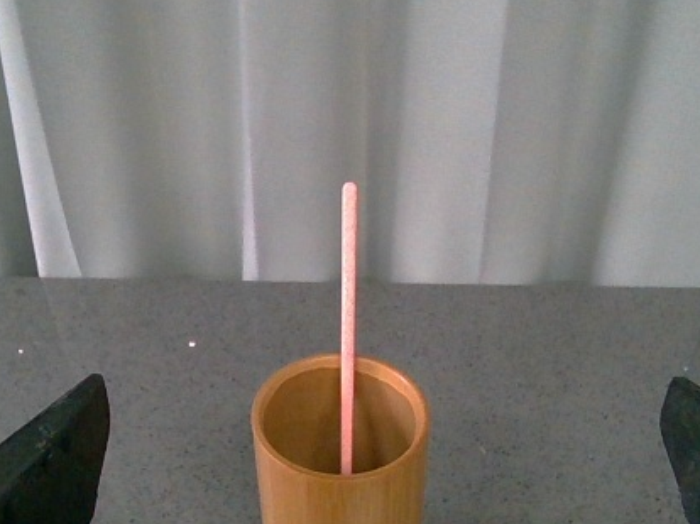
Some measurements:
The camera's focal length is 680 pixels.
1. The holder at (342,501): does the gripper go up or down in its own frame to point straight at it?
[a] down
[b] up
[a] down
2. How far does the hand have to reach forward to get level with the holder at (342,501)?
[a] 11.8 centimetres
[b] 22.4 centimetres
[a] 11.8 centimetres
